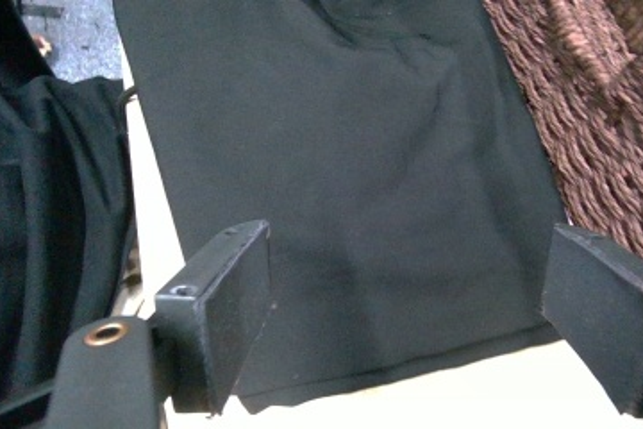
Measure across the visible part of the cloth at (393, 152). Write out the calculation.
True size ~ 20.1 cm
Edges: (173, 216), (528, 114)
Size in pixels = sqrt((528 - 173)**2 + (216 - 114)**2) = 369 px
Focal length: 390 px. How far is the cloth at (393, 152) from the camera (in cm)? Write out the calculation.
Distance from the camera = focal length * true size / size in pixels = 390 * 20.1 / 369 = 21.2 cm
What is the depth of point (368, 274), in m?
0.187
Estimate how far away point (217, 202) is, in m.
0.187
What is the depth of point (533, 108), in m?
0.236
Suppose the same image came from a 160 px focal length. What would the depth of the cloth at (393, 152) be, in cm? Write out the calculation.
Distance from the camera = focal length * true size / size in pixels = 160 * 20.1 / 369 = 8.7 cm
